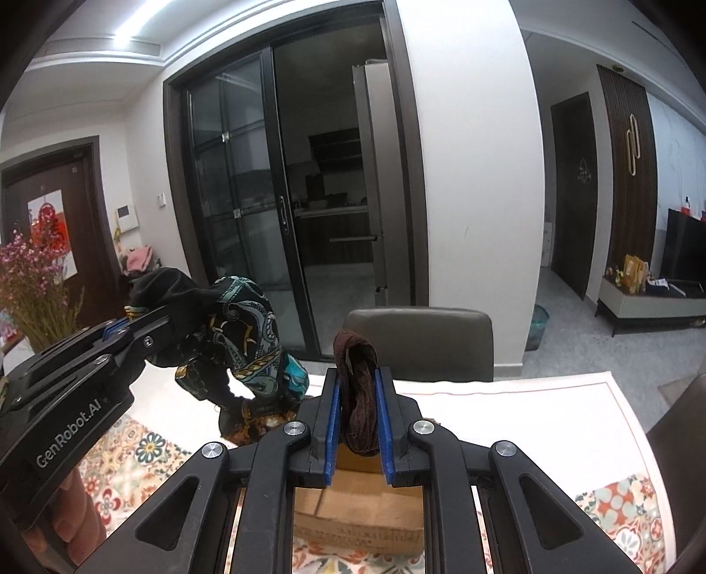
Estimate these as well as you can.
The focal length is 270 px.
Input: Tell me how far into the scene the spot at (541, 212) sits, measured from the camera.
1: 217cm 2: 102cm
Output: 2
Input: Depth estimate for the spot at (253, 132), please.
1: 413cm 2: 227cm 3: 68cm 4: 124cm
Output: 4
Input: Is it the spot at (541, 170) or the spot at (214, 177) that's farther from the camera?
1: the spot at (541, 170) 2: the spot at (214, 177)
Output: 2
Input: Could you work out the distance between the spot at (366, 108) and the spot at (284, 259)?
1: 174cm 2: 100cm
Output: 2
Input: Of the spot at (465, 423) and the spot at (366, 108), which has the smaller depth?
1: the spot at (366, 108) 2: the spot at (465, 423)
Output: 2
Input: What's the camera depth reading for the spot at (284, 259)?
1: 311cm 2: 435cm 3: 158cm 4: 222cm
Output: 3
